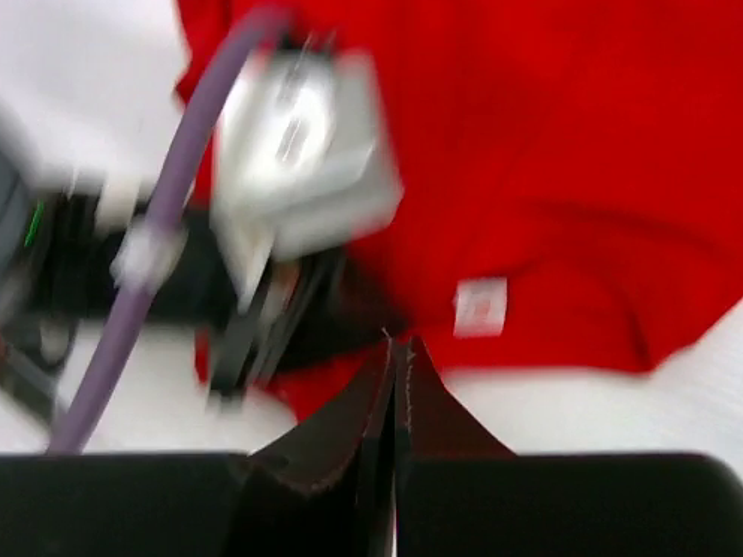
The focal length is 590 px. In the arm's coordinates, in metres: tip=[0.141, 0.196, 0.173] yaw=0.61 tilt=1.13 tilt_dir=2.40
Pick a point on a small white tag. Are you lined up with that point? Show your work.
Small white tag: pixel (482, 299)
Going straight down, the gripper lands at: (544, 371)
Error right in the image: about -0.029 m
Error up in the image: about 0.036 m
Image right, in the arm's axes = (cos(yaw), sin(yaw)) = (cos(0.61), sin(0.61)) = (0.820, 0.573)
Image up, in the arm's axes = (-sin(yaw), cos(yaw)) = (-0.573, 0.820)
Move = error right * image right + error up * image up = -0.029 * (0.820, 0.573) + 0.036 * (-0.573, 0.820) = (-0.044, 0.013) m
Target = tip + move = (0.141, 0.196) + (-0.044, 0.013) = (0.097, 0.209) m
Distance to move = sqrt((-0.044)^2 + 0.013^2) = 0.046 m
Lined up (within 0.02 m)? 0.046 >= 0.02, so no
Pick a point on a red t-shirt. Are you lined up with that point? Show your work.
Red t-shirt: pixel (631, 97)
Going straight down, the gripper lands at: (544, 371)
Error right in the image: about 0.051 m
Error up in the image: about 0.128 m
Image right, in the arm's axes = (cos(yaw), sin(yaw)) = (cos(0.61), sin(0.61)) = (0.820, 0.573)
Image up, in the arm's axes = (-sin(yaw), cos(yaw)) = (-0.573, 0.820)
Move = error right * image right + error up * image up = 0.051 * (0.820, 0.573) + 0.128 * (-0.573, 0.820) = (-0.032, 0.134) m
Target = tip + move = (0.141, 0.196) + (-0.032, 0.134) = (0.109, 0.330) m
Distance to move = sqrt((-0.032)^2 + 0.134^2) = 0.138 m
Lined up (within 0.02 m)? 0.138 >= 0.02, so no
